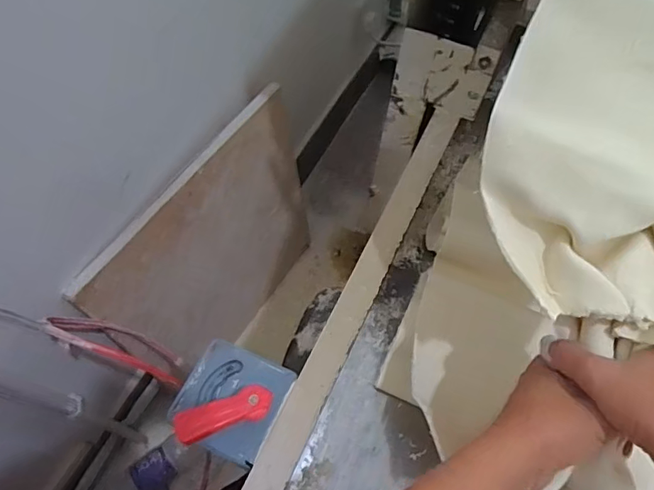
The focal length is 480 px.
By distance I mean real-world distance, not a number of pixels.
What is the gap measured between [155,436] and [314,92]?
93.4 cm

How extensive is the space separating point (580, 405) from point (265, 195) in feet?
2.357

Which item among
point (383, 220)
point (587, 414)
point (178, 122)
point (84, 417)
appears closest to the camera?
point (587, 414)

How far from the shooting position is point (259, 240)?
3.239ft

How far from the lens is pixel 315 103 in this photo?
1345mm

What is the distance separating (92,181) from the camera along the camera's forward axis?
1.914 feet

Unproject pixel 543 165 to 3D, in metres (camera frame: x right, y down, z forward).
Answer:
(0.149, -0.055, 0.335)

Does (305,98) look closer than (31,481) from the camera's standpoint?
No

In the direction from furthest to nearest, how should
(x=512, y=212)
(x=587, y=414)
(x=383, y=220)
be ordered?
(x=383, y=220) → (x=512, y=212) → (x=587, y=414)

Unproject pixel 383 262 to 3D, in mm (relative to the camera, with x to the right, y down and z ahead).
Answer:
(62, 20, 531)

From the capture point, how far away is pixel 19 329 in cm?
61.3

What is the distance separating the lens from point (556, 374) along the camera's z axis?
342mm

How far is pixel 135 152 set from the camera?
641 millimetres

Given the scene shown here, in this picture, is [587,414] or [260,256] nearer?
[587,414]

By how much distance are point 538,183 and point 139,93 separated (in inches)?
19.34

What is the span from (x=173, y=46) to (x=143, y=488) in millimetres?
760

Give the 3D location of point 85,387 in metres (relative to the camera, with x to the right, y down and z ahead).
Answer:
(-0.383, 0.226, 0.767)

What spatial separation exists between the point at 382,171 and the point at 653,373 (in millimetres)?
517

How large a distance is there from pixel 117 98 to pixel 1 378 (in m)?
0.388

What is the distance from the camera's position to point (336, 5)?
1.240 metres

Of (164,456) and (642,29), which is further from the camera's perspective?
(164,456)

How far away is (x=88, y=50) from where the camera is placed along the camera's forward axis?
49.8 cm

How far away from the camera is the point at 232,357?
47.3 centimetres
